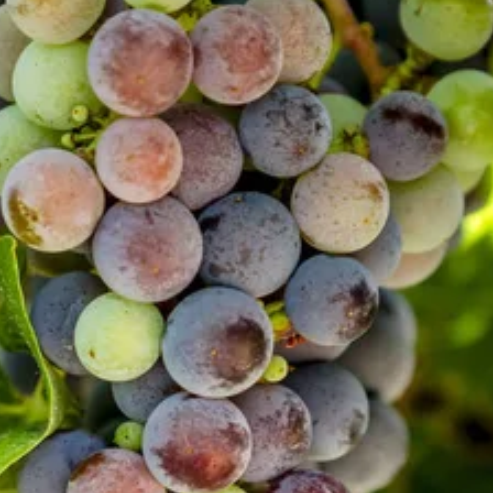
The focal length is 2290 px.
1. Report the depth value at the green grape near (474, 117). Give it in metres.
0.311 metres
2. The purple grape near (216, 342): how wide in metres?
0.014 metres
